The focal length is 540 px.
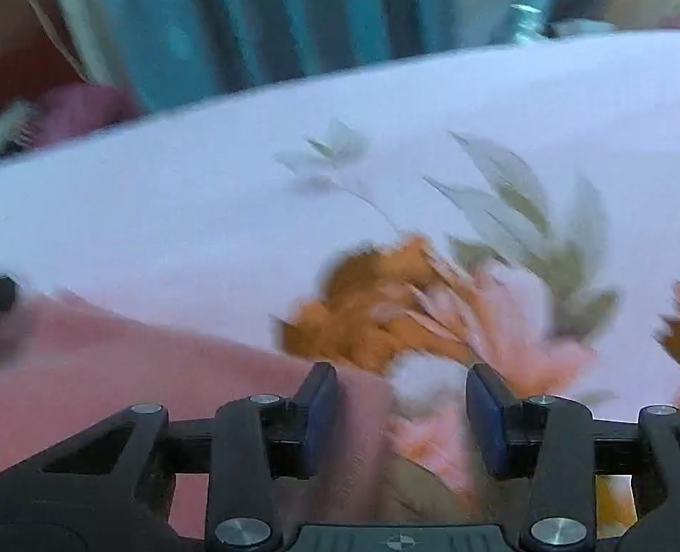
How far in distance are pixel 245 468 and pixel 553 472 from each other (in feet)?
0.15

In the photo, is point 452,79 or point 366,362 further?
point 452,79

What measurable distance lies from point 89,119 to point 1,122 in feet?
1.11

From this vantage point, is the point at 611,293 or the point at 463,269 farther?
the point at 463,269

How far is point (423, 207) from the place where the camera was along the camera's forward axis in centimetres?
26.3

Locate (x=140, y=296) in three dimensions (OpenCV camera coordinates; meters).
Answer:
(-0.106, 0.012, 0.272)

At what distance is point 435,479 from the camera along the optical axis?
17.2 centimetres

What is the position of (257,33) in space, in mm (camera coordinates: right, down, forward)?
(-203, -560, 1158)

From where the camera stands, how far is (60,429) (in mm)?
190

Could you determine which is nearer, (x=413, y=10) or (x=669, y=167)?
(x=669, y=167)

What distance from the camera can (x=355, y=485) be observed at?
15.9cm

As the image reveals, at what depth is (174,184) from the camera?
341 millimetres

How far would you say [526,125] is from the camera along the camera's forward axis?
287mm

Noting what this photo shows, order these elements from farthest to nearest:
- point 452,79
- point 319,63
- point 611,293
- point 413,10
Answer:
point 319,63
point 413,10
point 452,79
point 611,293

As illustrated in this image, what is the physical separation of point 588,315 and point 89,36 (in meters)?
1.47

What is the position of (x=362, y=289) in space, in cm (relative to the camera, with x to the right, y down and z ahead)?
(1.0, 0.6, 24.0)

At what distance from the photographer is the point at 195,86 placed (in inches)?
48.96

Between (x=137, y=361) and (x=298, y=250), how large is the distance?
0.10m

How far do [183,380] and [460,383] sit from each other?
0.10 m

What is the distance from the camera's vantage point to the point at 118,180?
36.9 centimetres

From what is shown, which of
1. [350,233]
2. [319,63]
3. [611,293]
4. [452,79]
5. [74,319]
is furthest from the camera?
[319,63]

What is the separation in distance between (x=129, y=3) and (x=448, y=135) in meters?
1.16

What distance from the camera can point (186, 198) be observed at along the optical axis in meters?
0.32
